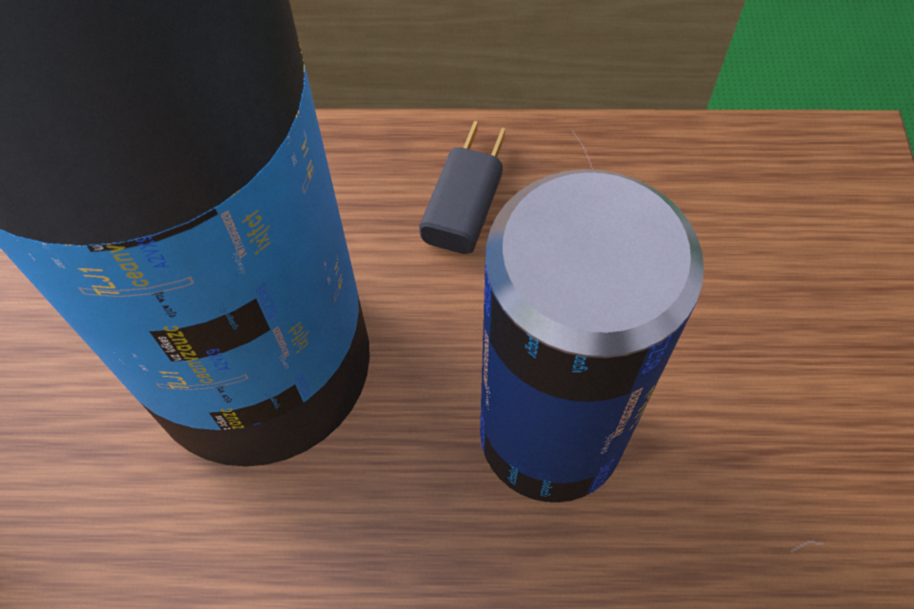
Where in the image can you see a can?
[579,325]

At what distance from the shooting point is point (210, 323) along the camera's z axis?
22.6 cm

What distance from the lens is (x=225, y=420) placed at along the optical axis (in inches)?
11.07

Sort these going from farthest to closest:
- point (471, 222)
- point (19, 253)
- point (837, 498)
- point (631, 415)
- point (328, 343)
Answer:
point (471, 222), point (837, 498), point (328, 343), point (631, 415), point (19, 253)

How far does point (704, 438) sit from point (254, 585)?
0.171 metres

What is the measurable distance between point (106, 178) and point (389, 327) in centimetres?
18.9

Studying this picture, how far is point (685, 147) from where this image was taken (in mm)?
390

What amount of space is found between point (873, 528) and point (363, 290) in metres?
0.211

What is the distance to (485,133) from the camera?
0.396 metres

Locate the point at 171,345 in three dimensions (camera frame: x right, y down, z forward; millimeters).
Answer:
(-76, 11, 232)

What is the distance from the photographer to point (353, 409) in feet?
1.095

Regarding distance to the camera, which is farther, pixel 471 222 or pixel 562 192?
pixel 471 222

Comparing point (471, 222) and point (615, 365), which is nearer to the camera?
point (615, 365)

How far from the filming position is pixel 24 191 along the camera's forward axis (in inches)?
6.69

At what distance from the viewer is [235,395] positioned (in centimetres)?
26.6

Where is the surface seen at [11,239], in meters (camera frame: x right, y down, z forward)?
(-0.098, -0.014, 0.191)

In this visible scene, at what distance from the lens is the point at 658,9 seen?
0.674 metres

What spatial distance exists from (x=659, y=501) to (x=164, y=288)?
195 millimetres
